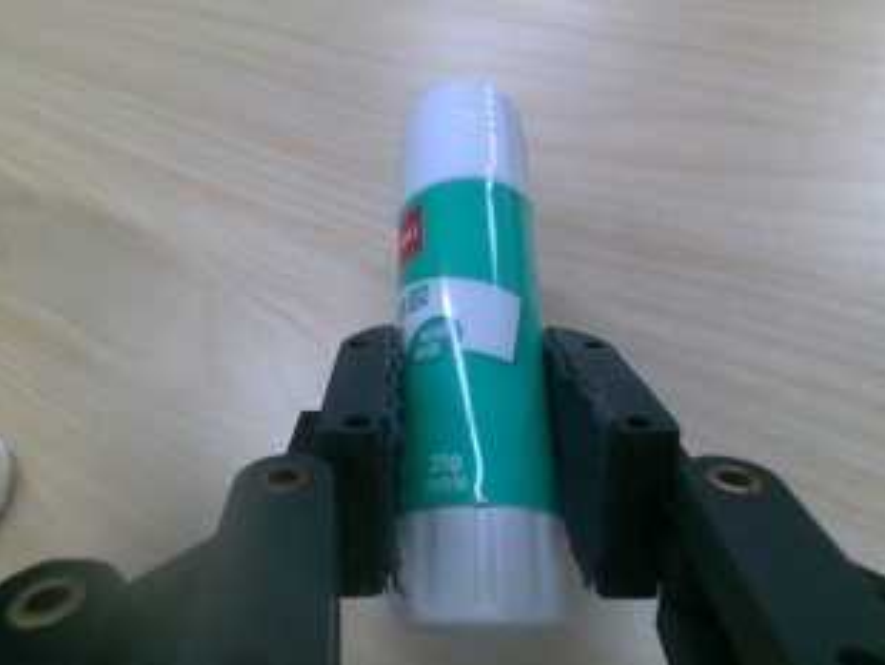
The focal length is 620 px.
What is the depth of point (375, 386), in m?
0.086
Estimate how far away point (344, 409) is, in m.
0.080
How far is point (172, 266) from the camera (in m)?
0.183
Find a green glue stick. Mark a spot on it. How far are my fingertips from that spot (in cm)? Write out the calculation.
Where the fingertips would meet: at (464, 389), depth ≈ 11.2 cm
Green glue stick: at (478, 520), depth ≈ 8.4 cm
Ahead = object depth - fingertip depth = 8.4 - 11.2 = -2.8 cm
Right of the fingertips ≈ 0.0 cm
Down from the fingertips ≈ 1.6 cm
Total distance = sqrt(ahead^2 + right^2 + down^2) = sqrt((-2.8)^2 + 0.0^2 + 1.6^2) = 3.2 cm
